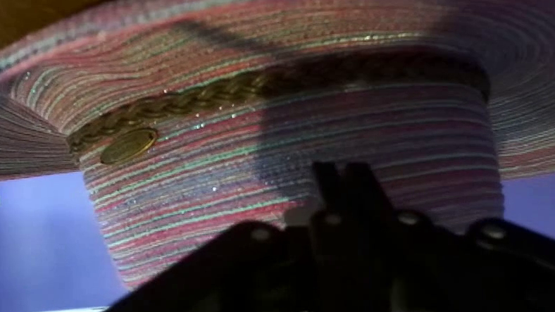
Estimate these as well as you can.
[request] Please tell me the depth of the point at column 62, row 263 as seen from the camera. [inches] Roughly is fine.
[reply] Depth: 183 inches.
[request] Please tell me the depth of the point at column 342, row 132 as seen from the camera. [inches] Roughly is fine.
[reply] Depth: 7 inches.
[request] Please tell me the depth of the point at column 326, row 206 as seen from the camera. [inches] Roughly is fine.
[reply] Depth: 5 inches.
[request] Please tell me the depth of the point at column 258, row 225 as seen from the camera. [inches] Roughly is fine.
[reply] Depth: 5 inches.
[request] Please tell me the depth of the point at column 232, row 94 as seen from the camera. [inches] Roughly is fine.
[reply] Depth: 7 inches.
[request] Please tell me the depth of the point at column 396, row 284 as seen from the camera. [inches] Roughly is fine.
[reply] Depth: 4 inches.
